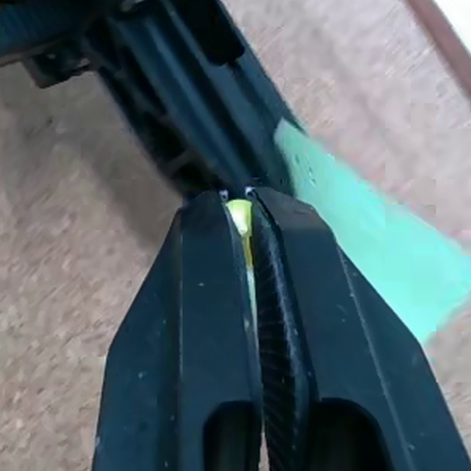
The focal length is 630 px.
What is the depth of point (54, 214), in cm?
17.2
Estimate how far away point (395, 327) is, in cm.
6.9
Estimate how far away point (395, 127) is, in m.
0.242
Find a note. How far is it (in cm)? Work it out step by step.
Position in the image: (373, 225)
Edge pixels: (277, 127), (459, 308)
Size in pixels = sqrt((459 - 277)**2 + (308 - 127)**2) = 257 px
Physical size ~ 5.0 cm
Distance from the camera = focal length * physical size / size in pixels = 630 * 5.0 / 257 = 12.3 cm
